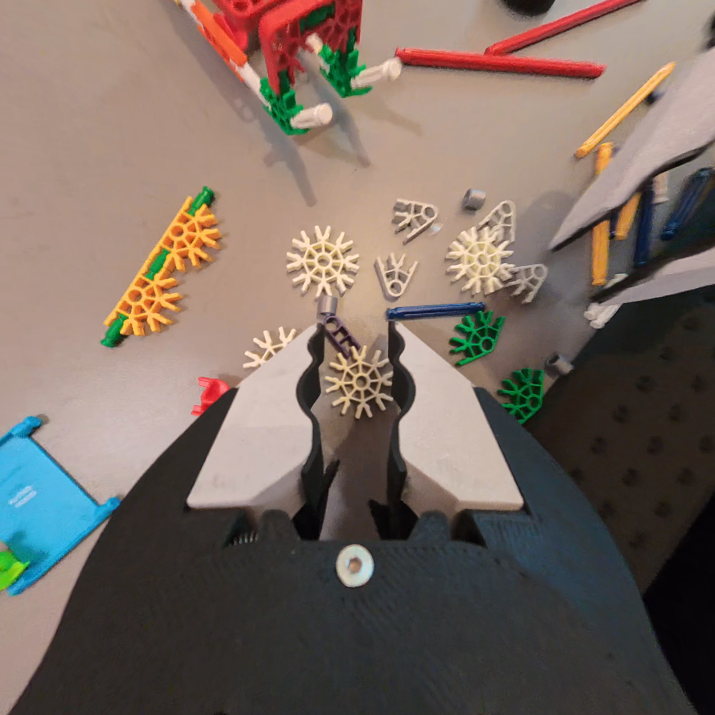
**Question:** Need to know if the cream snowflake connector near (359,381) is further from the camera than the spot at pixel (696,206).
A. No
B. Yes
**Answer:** A.

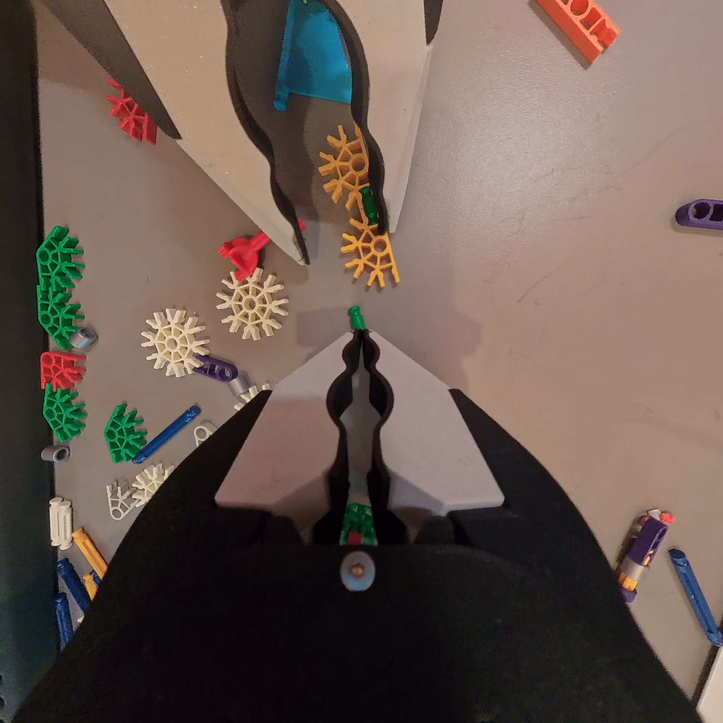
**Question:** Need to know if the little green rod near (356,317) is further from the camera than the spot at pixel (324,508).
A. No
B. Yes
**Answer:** B.

